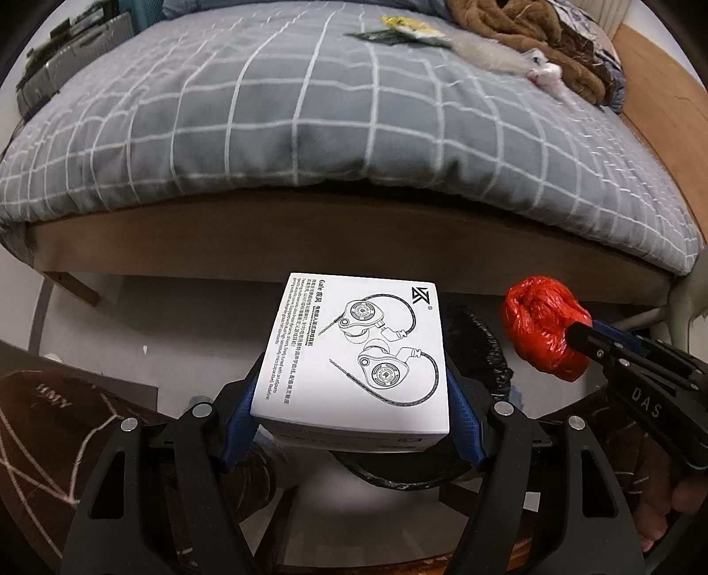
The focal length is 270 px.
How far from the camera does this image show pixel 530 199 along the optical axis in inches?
7.04

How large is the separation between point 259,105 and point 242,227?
0.132m

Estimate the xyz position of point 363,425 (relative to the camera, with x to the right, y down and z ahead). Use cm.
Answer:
(0.4, 4.4, 8.1)

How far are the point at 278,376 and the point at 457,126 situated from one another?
0.616 ft

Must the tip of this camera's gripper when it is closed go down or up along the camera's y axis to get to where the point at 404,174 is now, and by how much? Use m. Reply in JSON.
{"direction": "up", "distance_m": 0.112}

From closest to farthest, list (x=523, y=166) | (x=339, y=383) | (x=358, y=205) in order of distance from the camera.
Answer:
(x=339, y=383) → (x=523, y=166) → (x=358, y=205)

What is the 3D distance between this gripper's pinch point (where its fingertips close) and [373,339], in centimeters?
3.3

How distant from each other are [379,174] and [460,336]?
0.325 meters

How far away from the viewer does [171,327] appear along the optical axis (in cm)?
56.6

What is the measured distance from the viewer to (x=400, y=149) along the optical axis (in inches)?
6.09

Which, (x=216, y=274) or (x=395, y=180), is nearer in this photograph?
(x=395, y=180)

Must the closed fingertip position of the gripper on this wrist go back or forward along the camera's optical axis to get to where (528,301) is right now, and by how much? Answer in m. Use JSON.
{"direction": "forward", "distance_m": 0.035}

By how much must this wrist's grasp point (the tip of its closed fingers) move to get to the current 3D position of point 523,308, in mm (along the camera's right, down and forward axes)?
(124, -22, 38)

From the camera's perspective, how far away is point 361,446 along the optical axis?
94mm

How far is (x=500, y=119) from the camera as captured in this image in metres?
0.158

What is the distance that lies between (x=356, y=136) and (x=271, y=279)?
250 millimetres

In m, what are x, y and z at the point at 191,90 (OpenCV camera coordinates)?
(-0.121, -0.151, 0.137)

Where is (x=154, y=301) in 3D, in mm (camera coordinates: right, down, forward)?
(-524, 30, 585)

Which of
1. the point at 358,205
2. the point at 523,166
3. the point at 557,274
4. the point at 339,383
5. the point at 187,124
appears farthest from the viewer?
the point at 557,274

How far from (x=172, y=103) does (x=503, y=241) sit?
1.120 feet

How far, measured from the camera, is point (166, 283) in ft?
1.991

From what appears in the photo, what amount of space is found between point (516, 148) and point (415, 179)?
9.0cm

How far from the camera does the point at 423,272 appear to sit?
0.335m

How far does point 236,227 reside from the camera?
251 mm

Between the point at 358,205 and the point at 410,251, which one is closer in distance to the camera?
the point at 358,205

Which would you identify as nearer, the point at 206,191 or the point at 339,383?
the point at 339,383

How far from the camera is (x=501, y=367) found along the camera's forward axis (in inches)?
13.55
